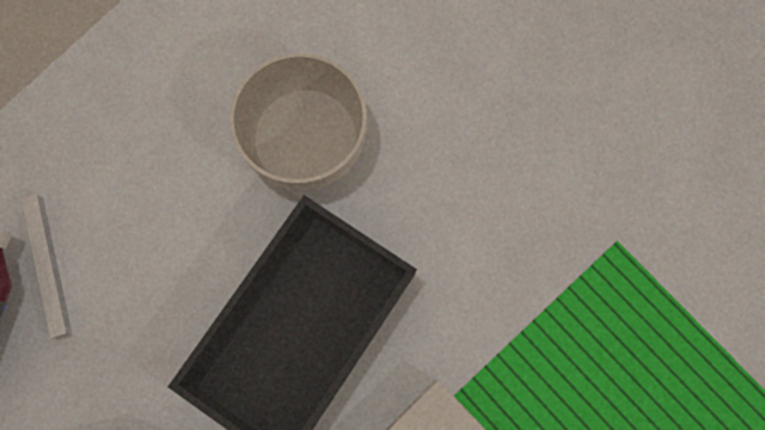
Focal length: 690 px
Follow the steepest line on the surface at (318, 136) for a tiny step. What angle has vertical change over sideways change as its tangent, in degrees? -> 0
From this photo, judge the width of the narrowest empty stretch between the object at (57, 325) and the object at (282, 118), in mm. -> 171
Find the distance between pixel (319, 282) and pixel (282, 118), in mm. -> 143
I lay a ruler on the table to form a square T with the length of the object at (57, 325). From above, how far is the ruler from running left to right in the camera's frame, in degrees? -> 18
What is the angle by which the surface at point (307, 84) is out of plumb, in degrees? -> 17
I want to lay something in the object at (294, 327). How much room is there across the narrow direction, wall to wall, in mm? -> 93
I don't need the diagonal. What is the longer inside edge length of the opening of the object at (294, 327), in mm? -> 163
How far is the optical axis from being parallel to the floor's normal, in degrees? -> 12
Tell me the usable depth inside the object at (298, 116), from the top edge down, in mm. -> 51
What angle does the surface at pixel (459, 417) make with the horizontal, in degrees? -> 0
